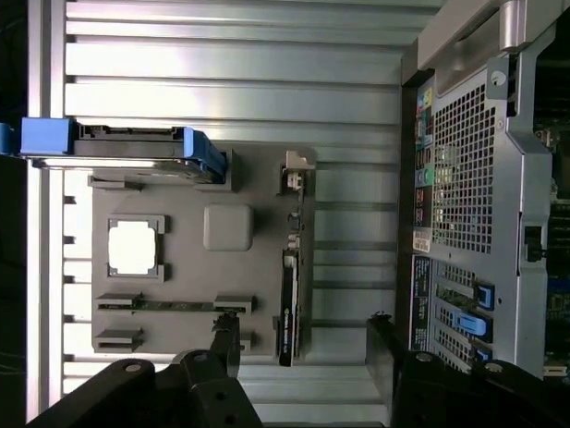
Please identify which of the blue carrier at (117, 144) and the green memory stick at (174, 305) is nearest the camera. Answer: The blue carrier
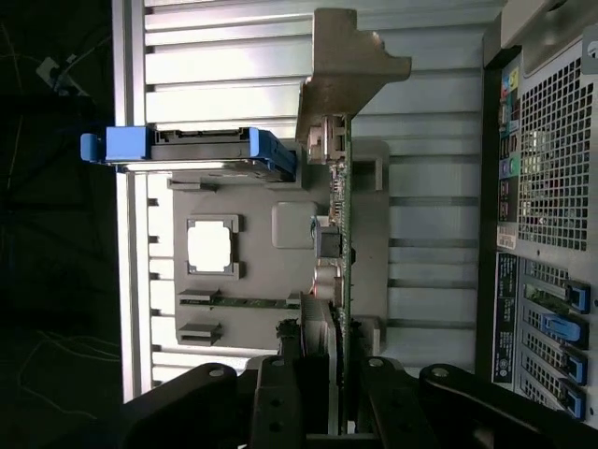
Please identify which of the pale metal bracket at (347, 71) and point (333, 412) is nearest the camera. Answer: The pale metal bracket at (347, 71)
